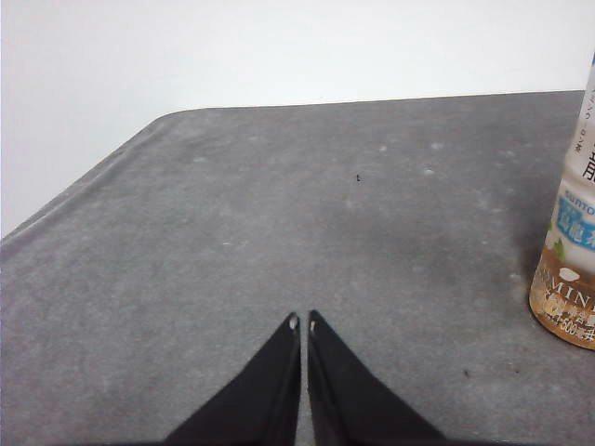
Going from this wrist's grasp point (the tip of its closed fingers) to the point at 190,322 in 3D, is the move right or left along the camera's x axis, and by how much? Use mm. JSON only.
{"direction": "left", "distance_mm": 82}

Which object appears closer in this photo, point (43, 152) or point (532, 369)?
point (532, 369)

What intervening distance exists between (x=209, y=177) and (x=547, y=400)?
0.391 meters

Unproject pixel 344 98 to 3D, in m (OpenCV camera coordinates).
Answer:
(0.065, -0.203, 0.686)

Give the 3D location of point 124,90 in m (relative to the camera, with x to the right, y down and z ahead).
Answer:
(-0.306, -0.226, 0.720)

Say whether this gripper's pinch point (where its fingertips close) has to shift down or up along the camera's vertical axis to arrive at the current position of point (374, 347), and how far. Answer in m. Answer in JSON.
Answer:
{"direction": "down", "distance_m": 0.049}

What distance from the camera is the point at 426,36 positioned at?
620mm

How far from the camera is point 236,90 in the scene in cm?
70.1

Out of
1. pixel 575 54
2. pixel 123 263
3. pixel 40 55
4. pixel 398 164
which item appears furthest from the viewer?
pixel 40 55

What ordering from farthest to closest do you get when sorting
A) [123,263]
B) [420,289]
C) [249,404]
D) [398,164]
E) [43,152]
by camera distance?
[43,152] → [398,164] → [123,263] → [420,289] → [249,404]

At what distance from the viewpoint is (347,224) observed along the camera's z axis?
0.386 meters

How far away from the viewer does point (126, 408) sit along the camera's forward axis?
24.5 centimetres

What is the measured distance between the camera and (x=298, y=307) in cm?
30.2

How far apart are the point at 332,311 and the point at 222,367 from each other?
0.082 metres

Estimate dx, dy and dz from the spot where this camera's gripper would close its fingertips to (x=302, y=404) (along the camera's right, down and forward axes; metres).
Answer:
(-0.002, 0.073, 0.116)

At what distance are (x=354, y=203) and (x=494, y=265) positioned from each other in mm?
143

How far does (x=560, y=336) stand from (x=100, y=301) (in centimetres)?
32.0

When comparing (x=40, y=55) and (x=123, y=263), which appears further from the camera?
(x=40, y=55)

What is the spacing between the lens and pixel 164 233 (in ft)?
1.313

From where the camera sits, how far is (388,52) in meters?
0.638

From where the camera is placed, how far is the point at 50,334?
11.89 inches

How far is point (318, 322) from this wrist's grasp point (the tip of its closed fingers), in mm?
13

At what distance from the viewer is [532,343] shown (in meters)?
0.258

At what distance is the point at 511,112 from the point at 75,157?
2.442 ft

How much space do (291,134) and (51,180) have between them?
52.1 centimetres

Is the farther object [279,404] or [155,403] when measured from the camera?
[155,403]

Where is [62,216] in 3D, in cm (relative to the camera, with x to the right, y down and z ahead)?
(-25.4, -0.7, 44.5)
